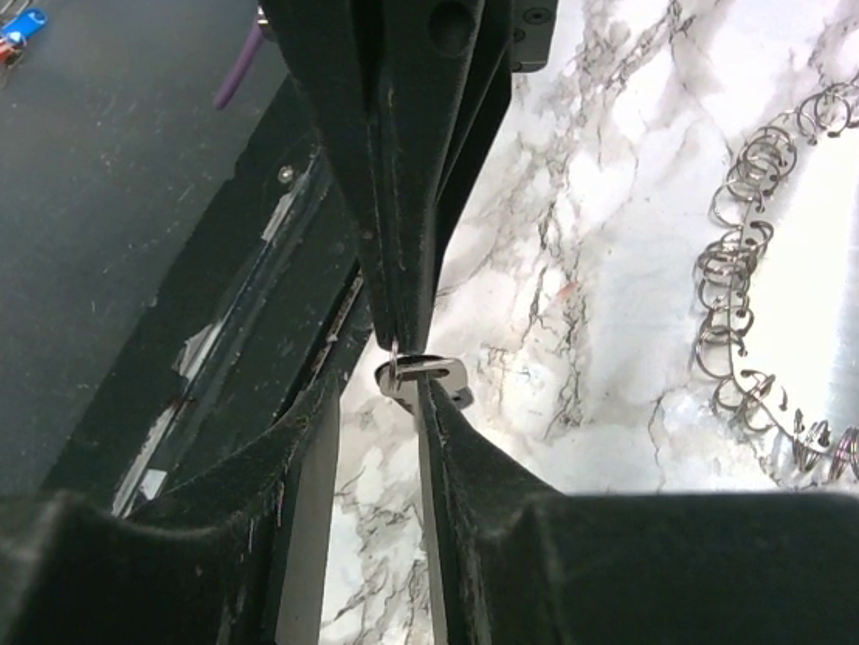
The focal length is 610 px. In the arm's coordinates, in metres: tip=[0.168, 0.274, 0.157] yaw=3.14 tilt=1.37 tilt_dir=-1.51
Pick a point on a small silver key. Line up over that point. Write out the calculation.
Small silver key: at (396, 377)
Where the gripper would land: (480, 505)
Offset right in the image ≈ 0.001 m
Offset up in the image ≈ 0.009 m
Image right, in the arm's axes = (cos(yaw), sin(yaw)) = (cos(3.14), sin(3.14)) = (-1.000, 0.002)
Image up, in the arm's axes = (-sin(yaw), cos(yaw)) = (-0.002, -1.000)
Move = offset right * image right + offset up * image up = 0.001 * (-1.000, 0.002) + 0.009 * (-0.002, -1.000) = (-0.001, -0.009) m
New position = tip + move = (0.168, 0.274) + (-0.001, -0.009) = (0.167, 0.265) m
Length of the move = sqrt((-0.001)^2 + (-0.009)^2) = 0.009 m
Lined up before moving (within 0.02 m)? 0.009 < 0.02, so yes
